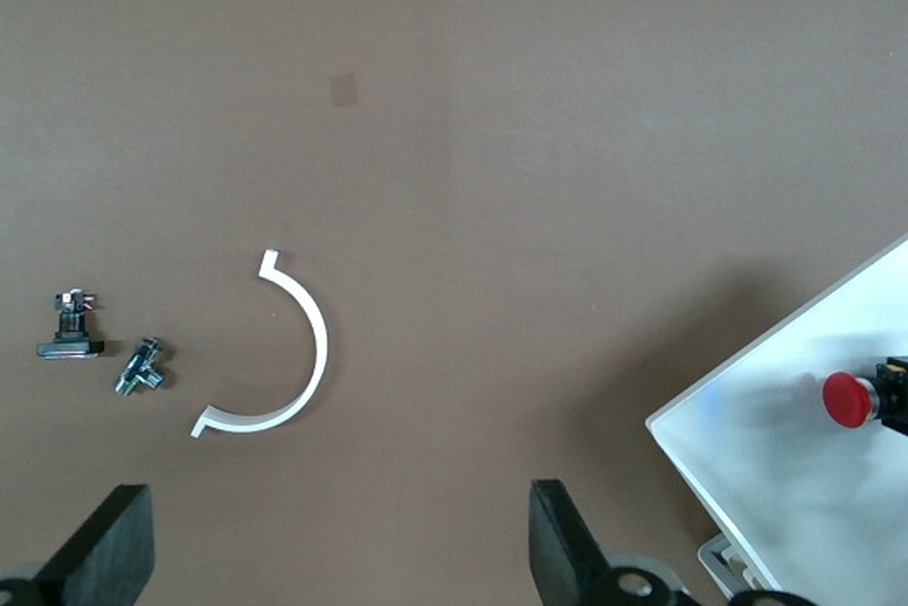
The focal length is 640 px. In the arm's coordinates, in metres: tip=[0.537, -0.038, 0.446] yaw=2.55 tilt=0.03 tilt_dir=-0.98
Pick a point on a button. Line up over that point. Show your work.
Button: at (846, 398)
Where the gripper would land: (390, 284)
Offset right in the picture ≈ 0.328 m
Offset up in the picture ≈ -0.069 m
Picture right, in the arm's axes = (cos(yaw), sin(yaw)) = (cos(2.55), sin(2.55)) = (-0.830, 0.558)
Picture up, in the arm's axes = (-sin(yaw), cos(yaw)) = (-0.558, -0.830)
Move = offset right × picture right + offset up × picture up = 0.328 × (-0.830, 0.558) + (-0.069) × (-0.558, -0.830) = (-0.234, 0.240) m
Target = tip + move = (0.537, -0.038) + (-0.234, 0.240) = (0.303, 0.202) m
Distance to move = √((-0.234)² + 0.240²) = 0.335 m
Already lined up (within 0.02 m)? 0.335 ≥ 0.02, so no
